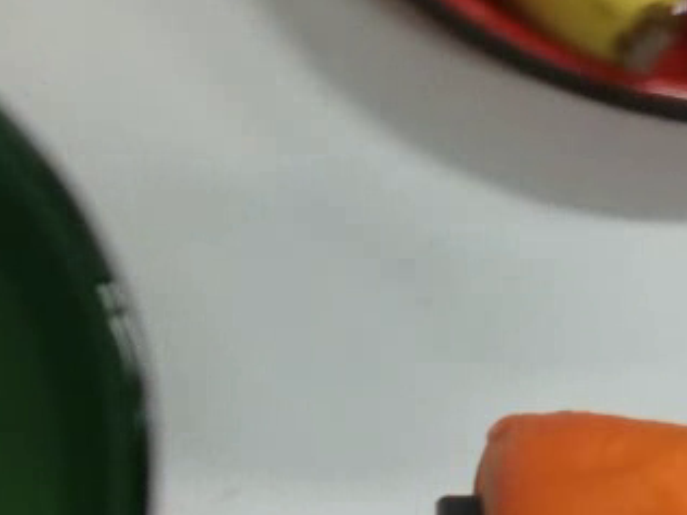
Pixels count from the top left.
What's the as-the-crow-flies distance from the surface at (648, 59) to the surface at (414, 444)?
10.1 cm
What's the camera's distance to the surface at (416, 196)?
31.3 cm
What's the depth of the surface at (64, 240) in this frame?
28.3 cm
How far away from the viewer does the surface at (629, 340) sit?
30.5 cm
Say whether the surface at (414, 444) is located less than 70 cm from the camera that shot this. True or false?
true
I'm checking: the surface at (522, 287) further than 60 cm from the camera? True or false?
false
